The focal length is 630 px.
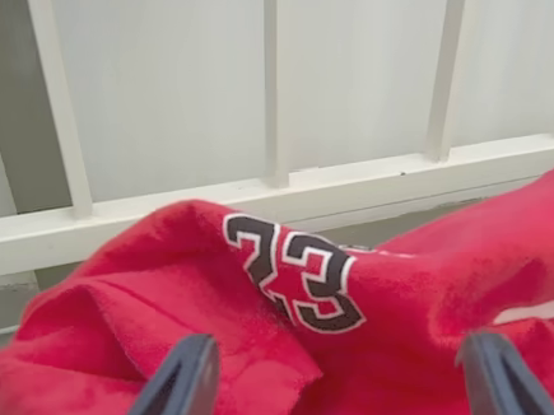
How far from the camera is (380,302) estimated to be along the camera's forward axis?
128 mm

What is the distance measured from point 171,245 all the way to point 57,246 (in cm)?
43.6

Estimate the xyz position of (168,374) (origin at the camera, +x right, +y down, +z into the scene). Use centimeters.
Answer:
(-1.7, 2.6, 9.5)

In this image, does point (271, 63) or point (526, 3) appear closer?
point (271, 63)

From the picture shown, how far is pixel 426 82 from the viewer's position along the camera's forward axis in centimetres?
92.9

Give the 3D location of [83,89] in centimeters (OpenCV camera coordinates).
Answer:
(-22.7, -13.6, 77.6)

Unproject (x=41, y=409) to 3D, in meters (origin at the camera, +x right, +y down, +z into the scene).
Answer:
(-0.049, 0.042, 0.127)

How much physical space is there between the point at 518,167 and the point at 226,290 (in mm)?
658

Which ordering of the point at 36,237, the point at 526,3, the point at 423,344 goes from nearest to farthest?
the point at 423,344
the point at 36,237
the point at 526,3

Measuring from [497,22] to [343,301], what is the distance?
2.839 feet

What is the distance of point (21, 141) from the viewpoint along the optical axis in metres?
0.721

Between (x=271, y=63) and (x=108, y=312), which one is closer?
(x=108, y=312)

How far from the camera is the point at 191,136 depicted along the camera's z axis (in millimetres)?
864

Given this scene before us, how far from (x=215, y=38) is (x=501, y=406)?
770 millimetres

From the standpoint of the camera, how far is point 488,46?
91.1cm

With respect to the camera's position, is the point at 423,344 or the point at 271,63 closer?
the point at 423,344

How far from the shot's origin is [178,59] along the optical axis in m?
0.808

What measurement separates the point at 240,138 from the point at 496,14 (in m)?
0.396

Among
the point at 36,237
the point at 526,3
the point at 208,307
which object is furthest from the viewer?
the point at 526,3

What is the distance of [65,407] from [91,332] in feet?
0.082

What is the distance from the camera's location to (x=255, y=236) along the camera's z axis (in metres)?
0.149

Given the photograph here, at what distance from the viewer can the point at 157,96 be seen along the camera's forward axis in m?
0.819

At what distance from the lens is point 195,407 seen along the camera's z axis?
0.091 metres
